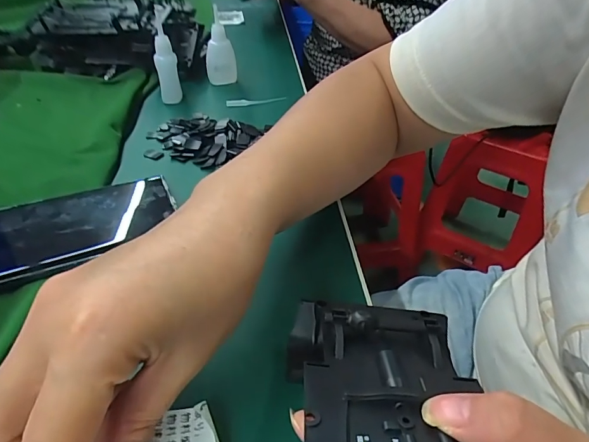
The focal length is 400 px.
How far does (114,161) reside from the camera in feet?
1.039

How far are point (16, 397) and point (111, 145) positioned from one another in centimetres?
25.5

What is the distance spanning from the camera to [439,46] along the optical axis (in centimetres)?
23.1

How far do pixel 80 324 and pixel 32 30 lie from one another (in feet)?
1.703

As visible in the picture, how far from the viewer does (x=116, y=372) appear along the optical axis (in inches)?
4.49

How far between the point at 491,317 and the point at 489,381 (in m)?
0.059

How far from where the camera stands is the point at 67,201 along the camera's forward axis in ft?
0.884

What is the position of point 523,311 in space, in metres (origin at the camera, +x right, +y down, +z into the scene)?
(0.173, 0.069, 0.302)

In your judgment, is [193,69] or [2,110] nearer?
[2,110]

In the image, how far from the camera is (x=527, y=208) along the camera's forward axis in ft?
3.435

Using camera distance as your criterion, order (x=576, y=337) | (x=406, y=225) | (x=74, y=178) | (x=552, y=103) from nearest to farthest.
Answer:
1. (x=576, y=337)
2. (x=552, y=103)
3. (x=74, y=178)
4. (x=406, y=225)

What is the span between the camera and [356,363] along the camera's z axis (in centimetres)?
15.8

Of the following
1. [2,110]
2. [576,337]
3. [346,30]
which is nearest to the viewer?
[576,337]

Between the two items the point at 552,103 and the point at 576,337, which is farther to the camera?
the point at 552,103

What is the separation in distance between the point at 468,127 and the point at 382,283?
962 millimetres

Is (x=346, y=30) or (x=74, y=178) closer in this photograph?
(x=74, y=178)

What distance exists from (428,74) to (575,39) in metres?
0.072

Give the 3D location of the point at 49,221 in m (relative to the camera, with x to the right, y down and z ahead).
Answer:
(-0.155, 0.000, 0.254)

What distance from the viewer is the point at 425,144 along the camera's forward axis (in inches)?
11.54

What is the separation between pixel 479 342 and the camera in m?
0.341

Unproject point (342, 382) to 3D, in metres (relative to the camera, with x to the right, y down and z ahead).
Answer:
(0.018, 0.059, 0.147)

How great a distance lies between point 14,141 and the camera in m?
0.352

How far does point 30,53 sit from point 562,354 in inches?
23.91
